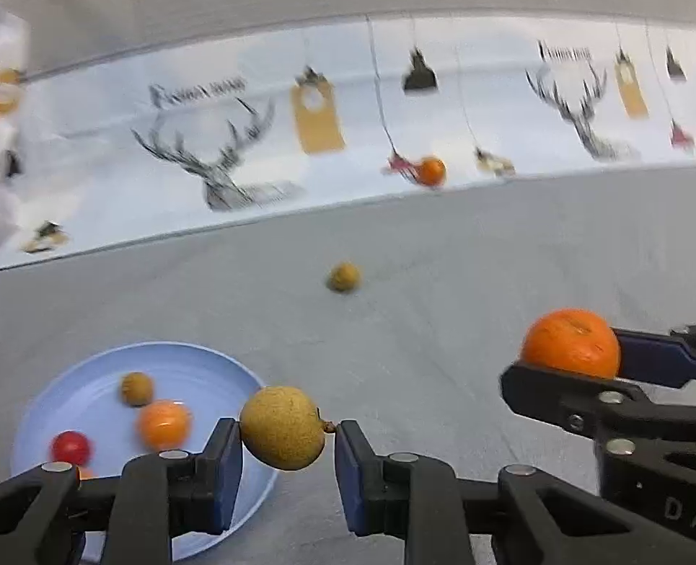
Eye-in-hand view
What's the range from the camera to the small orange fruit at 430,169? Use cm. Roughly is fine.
67 cm.
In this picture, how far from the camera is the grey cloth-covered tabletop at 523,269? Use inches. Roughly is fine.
22 in.
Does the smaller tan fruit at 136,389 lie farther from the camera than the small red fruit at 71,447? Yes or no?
Yes.
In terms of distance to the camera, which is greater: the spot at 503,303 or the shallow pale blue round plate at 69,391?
The spot at 503,303.
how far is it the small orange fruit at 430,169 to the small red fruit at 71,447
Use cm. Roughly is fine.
53 cm.
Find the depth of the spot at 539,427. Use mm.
389 mm.
